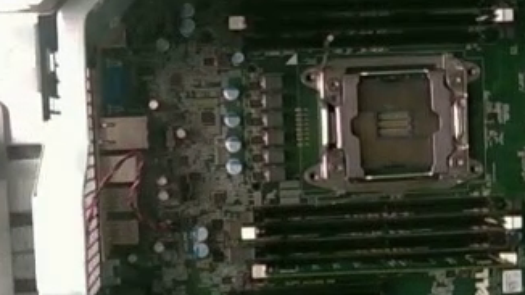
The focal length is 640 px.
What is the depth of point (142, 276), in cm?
35.7
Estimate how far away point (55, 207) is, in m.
0.209
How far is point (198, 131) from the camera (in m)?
0.358
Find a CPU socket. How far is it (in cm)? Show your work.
Position in the image: (395, 112)
Edge pixels: (321, 126), (467, 121)
Size in pixels = sqrt((467 - 321)**2 + (126 - 121)**2) = 146 px
Actual size ~ 8.4 cm
Distance from the camera = focal length * actual size / size in pixels = 640 * 8.4 / 146 = 36.8 cm
